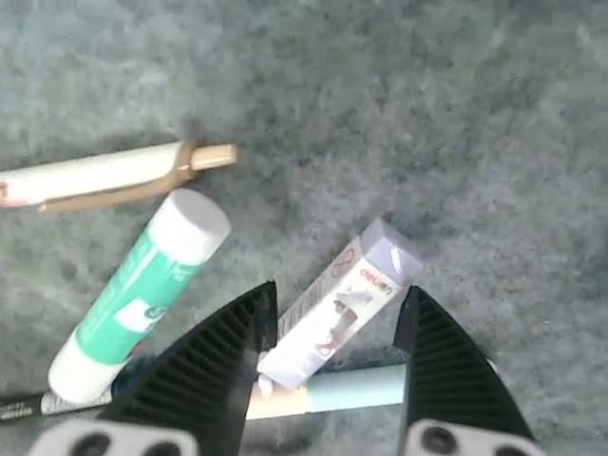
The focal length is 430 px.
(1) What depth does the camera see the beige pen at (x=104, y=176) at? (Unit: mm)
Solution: roughly 120 mm
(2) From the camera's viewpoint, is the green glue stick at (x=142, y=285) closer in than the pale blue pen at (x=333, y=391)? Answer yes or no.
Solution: yes
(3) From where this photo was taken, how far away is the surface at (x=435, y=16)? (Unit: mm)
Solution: roughly 109 mm
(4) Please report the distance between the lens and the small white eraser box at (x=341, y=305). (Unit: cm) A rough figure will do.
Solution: roughly 12 cm
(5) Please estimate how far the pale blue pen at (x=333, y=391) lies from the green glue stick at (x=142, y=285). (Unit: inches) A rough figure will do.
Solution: roughly 3 in
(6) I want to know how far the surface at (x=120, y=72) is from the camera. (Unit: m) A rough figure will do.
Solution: roughly 0.12 m
